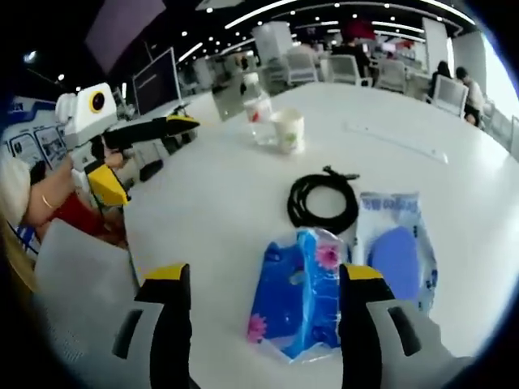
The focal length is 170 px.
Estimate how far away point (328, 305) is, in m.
0.138
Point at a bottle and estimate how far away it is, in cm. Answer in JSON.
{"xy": [256, 99], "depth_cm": 33.6}
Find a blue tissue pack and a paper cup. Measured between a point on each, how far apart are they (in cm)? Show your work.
Blue tissue pack: pixel (294, 315), depth ≈ 12.5 cm
Paper cup: pixel (294, 137), depth ≈ 32.3 cm
Gap across the image ≈ 22.2 cm
Depth gap = 32.3 - 12.5 = 19.8 cm
Straight-line distance = √(gap across the image² + depth gap²) = √(22.2² + 19.8²) = 29.7 cm
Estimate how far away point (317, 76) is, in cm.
216.0
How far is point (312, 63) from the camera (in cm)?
202.3
